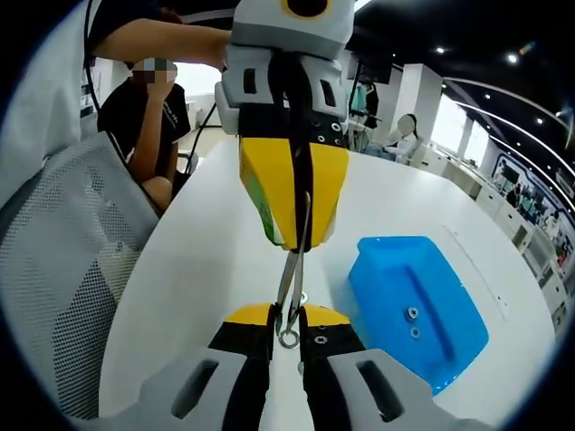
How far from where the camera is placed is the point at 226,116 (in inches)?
3.15

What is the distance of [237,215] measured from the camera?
275mm

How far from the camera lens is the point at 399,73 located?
3027 mm

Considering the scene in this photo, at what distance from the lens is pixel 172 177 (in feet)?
2.43

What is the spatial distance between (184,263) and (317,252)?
161 millimetres

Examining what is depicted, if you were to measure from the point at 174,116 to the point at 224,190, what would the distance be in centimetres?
61.7

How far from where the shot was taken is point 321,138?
86 millimetres

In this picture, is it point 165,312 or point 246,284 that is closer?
point 165,312

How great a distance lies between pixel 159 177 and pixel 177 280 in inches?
17.62

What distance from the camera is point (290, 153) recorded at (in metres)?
0.08

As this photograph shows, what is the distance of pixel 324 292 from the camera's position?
188mm

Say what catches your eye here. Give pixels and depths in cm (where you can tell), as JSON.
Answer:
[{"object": "tweezers", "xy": [292, 283]}, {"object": "blue container", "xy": [397, 268], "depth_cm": 22.1}, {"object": "washer", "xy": [289, 340], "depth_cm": 14.1}]

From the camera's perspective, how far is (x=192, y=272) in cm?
18.1

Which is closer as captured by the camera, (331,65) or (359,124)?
(331,65)

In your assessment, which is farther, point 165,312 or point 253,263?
point 253,263

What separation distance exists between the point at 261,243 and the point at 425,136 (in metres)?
4.69

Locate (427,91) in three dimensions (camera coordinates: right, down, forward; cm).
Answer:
(299.3, -267.5, 261.4)

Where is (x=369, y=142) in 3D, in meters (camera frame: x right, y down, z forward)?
(1.005, -0.897, 2.075)
